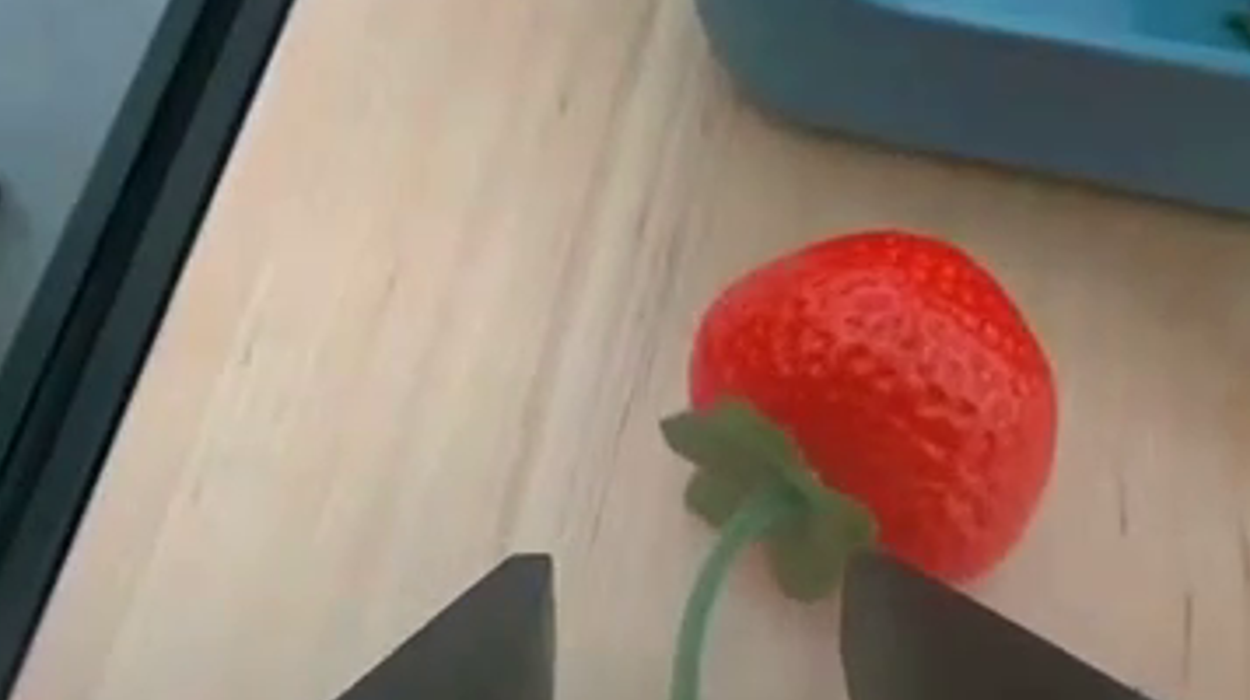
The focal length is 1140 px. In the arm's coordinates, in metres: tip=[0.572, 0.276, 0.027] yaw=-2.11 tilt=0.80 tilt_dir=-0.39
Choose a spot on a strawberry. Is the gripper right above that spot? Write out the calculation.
Strawberry: at (873, 414)
Spot straight below the gripper: (733, 652)
Gap right in the picture ≈ 0.016 m
Gap up in the picture ≈ 0.016 m
Picture right, in the arm's axes = (cos(yaw), sin(yaw)) = (cos(-2.11), sin(-2.11)) = (-0.513, -0.858)
Picture up, in the arm's axes = (-sin(yaw), cos(yaw)) = (0.858, -0.513)
Move = gap right × picture right + gap up × picture up = 0.016 × (-0.513, -0.858) + 0.016 × (0.858, -0.513) = (0.006, -0.022) m
New position = tip + move = (0.572, 0.276) + (0.006, -0.022) = (0.578, 0.254) m
Length of the move = √(0.006² + (-0.022)²) = 0.023 m
Lined up (within 0.02 m)? 0.023 ≥ 0.02, so no
